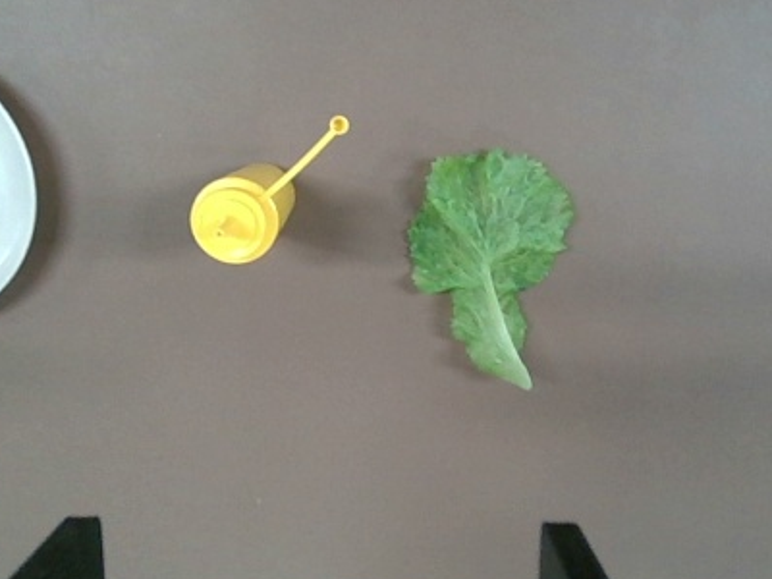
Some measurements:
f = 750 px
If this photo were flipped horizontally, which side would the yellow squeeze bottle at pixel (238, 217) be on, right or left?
Right.

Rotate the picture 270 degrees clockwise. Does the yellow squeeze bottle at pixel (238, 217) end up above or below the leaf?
Below.

